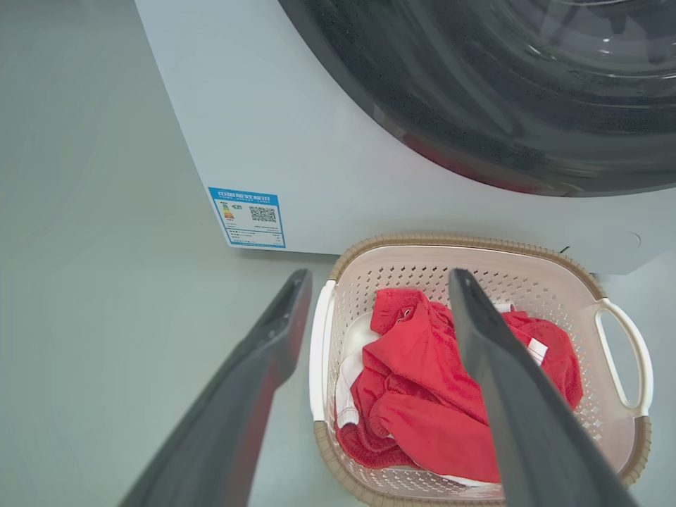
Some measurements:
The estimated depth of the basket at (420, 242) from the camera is 34.1 cm.
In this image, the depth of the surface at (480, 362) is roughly 7.8 cm.
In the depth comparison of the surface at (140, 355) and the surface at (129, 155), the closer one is the surface at (140, 355).
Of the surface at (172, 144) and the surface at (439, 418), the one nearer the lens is the surface at (439, 418).
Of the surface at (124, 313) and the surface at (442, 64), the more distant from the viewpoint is the surface at (124, 313).
